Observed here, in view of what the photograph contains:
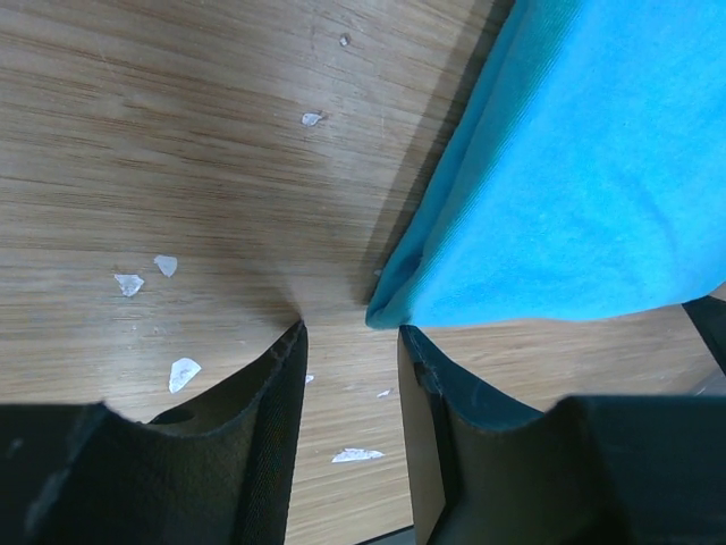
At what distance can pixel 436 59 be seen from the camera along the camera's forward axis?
4.19 inches

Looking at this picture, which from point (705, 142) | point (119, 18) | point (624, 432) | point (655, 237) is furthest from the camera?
point (655, 237)

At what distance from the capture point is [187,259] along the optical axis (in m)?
0.115

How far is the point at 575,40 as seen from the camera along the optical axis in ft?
0.329

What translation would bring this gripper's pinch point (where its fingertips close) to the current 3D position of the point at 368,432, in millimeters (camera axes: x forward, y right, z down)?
(71, 5, 60)

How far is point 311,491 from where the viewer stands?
0.240 m

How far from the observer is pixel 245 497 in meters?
0.065

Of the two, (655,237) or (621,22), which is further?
(655,237)

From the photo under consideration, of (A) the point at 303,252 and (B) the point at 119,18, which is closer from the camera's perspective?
(B) the point at 119,18

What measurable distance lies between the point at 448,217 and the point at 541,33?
49 millimetres

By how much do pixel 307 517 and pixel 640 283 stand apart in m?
0.221

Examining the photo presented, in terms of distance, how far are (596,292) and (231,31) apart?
178 millimetres

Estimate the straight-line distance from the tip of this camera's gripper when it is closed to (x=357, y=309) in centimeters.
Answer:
0.9

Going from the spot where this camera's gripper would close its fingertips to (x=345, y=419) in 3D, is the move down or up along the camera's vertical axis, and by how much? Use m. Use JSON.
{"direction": "down", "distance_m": 0.048}

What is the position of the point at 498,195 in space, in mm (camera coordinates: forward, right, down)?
(127, 38, -23)

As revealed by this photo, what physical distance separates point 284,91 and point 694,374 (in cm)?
49.2

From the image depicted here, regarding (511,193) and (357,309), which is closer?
(511,193)

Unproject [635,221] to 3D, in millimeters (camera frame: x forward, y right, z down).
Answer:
(172, 106, -21)

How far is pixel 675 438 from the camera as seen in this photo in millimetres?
32

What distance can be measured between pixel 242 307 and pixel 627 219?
0.474 feet

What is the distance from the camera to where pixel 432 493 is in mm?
78

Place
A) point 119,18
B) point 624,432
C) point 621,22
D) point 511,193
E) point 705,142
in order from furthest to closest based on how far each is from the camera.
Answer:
point 705,142
point 511,193
point 621,22
point 119,18
point 624,432

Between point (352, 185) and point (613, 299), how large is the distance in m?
0.150

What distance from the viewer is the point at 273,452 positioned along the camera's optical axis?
0.086 metres

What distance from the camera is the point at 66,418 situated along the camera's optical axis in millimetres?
33

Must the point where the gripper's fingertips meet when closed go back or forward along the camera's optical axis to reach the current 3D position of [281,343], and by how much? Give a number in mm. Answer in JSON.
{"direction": "back", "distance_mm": 27}

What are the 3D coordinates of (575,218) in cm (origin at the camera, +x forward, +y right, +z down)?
(15.4, 7.4, -2.0)
